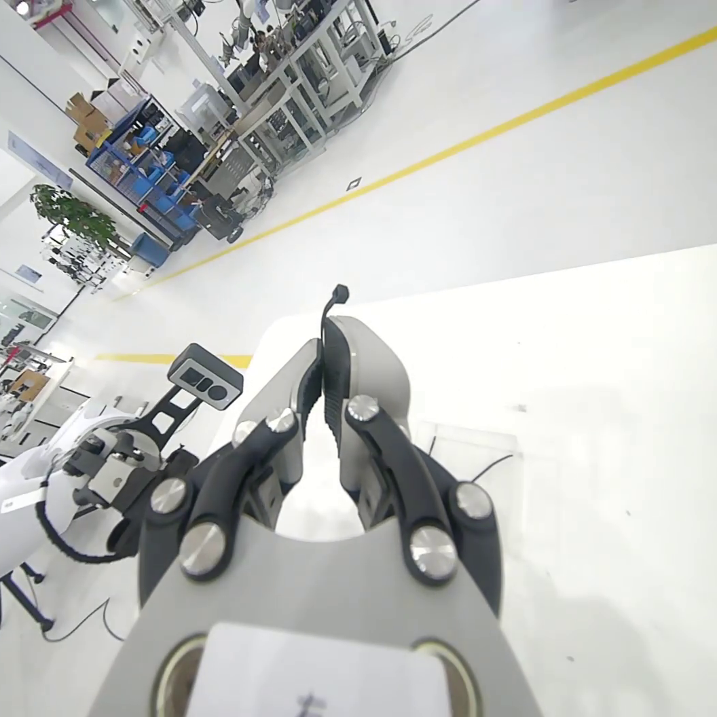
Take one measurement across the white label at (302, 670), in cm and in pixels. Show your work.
Real size: about 3.6 cm
Edges: (198, 670), (445, 670)
Size in the image = 445 - 198 = 247 px
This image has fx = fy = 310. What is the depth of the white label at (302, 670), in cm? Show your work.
Depth = focal length * real size / size in the image = 310 * 3.6 / 247 = 4.5 cm
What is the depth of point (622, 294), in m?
0.323
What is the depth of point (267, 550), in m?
0.060
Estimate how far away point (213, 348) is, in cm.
243.0
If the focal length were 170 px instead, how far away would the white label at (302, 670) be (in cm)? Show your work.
Depth = focal length * real size / size in the image = 170 * 3.6 / 247 = 2.5 cm
